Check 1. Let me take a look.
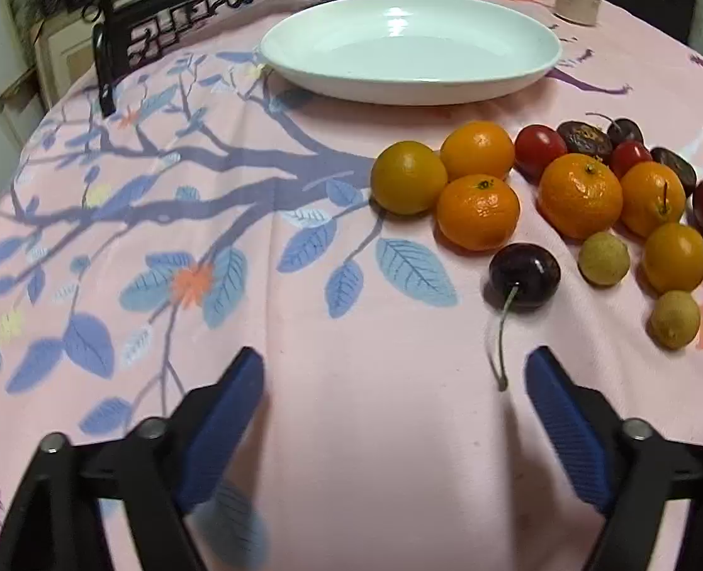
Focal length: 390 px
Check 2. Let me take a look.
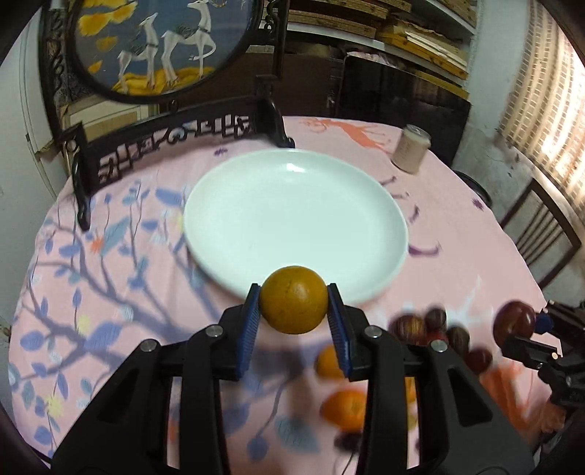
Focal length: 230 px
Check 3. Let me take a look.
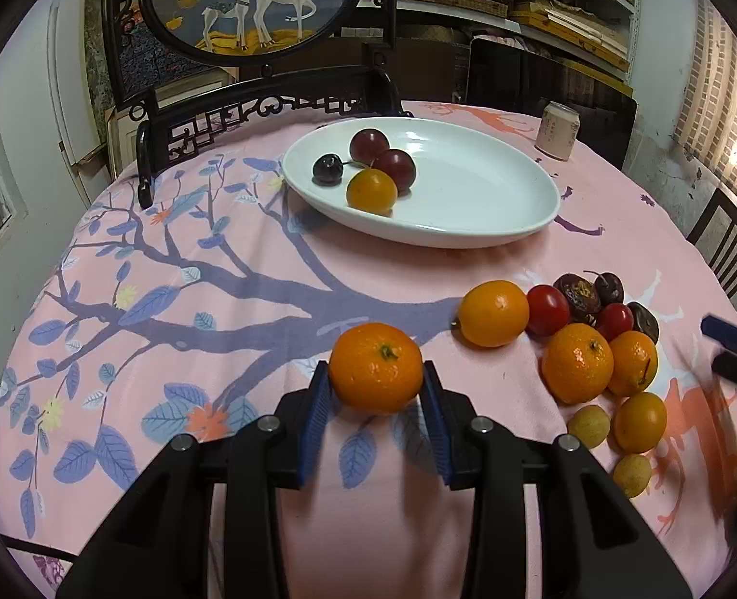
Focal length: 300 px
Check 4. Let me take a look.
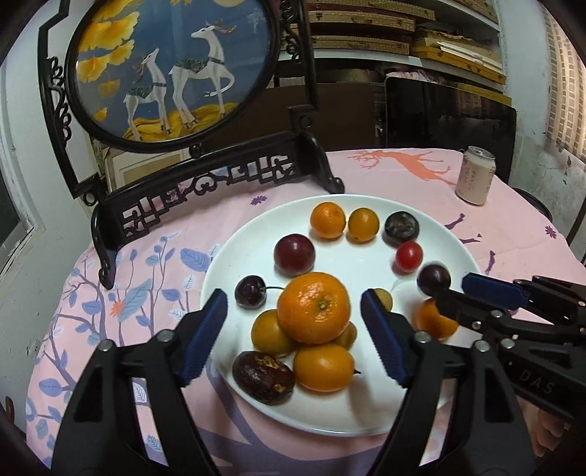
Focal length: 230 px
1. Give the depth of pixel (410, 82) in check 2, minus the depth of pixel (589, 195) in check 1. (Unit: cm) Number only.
74.4
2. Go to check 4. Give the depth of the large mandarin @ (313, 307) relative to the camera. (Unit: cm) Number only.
11.9
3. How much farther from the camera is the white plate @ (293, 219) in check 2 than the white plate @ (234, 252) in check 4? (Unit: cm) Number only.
4.8
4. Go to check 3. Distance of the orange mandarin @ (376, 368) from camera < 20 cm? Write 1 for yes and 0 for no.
1
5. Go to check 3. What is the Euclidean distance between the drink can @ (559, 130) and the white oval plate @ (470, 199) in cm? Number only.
28.5
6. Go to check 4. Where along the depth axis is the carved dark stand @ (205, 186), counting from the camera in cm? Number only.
31.4
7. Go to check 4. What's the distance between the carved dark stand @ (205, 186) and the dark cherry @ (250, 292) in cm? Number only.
20.2
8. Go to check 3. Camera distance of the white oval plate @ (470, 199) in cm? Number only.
24.7
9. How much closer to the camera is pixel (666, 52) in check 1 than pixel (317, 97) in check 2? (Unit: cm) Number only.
67.2
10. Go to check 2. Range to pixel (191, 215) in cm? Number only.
22.1
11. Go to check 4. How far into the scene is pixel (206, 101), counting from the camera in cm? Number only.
24.9
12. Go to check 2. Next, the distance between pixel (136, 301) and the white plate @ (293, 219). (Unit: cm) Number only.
20.1
